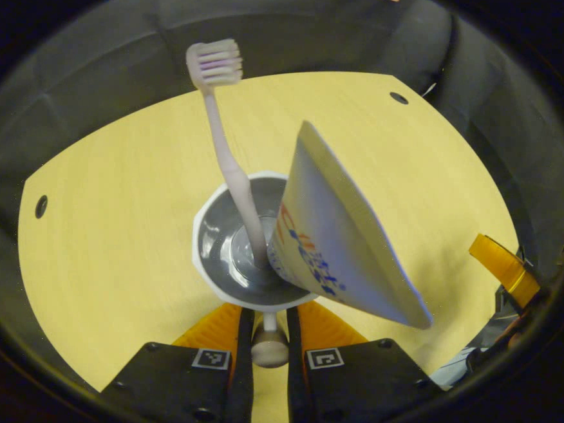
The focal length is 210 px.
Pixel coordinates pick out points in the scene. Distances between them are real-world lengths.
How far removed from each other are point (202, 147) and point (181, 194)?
0.09m

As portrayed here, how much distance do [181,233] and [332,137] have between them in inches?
10.53

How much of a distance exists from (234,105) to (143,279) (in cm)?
34.6

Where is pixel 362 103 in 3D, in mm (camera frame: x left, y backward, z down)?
(-177, -351, -255)

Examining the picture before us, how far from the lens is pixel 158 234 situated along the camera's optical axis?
21.5 centimetres

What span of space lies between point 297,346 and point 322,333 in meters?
0.02

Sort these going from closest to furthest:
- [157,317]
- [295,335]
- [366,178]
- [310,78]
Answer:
[295,335], [157,317], [366,178], [310,78]

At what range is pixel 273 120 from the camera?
0.30 meters

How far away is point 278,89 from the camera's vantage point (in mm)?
346

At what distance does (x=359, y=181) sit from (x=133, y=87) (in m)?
0.50

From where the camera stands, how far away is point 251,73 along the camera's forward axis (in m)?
0.36

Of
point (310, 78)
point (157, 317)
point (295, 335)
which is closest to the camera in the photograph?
point (295, 335)

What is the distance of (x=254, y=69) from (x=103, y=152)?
0.38m

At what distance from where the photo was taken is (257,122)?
0.979 ft

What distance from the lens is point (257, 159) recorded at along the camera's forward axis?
0.879 ft

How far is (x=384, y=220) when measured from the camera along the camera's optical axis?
244 mm

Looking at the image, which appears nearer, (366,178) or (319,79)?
(366,178)

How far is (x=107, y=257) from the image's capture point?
0.19m

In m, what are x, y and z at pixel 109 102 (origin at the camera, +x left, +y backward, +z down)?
(0.386, -0.269, -0.283)

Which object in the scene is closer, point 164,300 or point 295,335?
point 295,335

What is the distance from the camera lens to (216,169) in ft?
0.85

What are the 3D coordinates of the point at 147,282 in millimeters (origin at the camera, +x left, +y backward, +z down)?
(157, -189, 99)

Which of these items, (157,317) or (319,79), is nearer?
(157,317)
